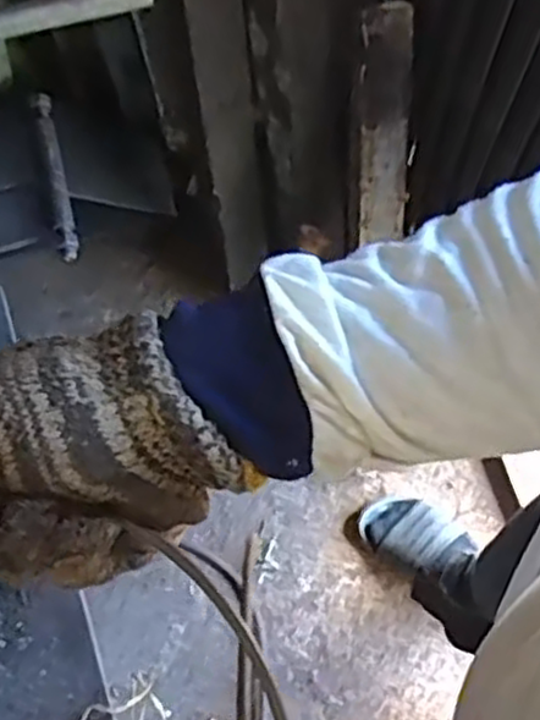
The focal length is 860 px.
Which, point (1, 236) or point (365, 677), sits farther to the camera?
point (365, 677)

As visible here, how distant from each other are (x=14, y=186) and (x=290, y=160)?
0.347 m

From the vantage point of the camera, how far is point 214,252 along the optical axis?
4.900 feet

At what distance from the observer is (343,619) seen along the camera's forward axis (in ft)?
4.151

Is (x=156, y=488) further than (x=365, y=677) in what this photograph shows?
No

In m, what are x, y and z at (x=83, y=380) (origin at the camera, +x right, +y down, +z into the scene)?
(-0.064, 0.007, 0.294)

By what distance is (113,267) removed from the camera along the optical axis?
1.372 meters

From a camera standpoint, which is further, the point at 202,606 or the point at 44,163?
the point at 202,606

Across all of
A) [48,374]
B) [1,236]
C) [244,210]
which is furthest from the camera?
[244,210]

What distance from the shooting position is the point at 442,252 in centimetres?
31.1

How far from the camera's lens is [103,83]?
1.308 m

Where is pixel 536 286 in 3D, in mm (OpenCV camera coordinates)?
(91, -25, 297)

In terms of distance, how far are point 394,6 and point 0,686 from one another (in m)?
0.842

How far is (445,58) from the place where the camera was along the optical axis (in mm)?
1110

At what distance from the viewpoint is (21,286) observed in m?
1.428

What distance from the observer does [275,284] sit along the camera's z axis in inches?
12.15

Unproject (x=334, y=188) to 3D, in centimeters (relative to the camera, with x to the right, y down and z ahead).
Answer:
(8.4, -22.4, 115.0)

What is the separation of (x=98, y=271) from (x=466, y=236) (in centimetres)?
111.9

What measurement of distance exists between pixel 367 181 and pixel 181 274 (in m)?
0.518

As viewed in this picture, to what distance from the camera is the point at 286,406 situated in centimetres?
30.6

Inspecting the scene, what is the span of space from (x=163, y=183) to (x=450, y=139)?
0.473 m

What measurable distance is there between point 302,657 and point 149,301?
0.611 m

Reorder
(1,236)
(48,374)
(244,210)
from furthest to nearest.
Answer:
(244,210)
(1,236)
(48,374)
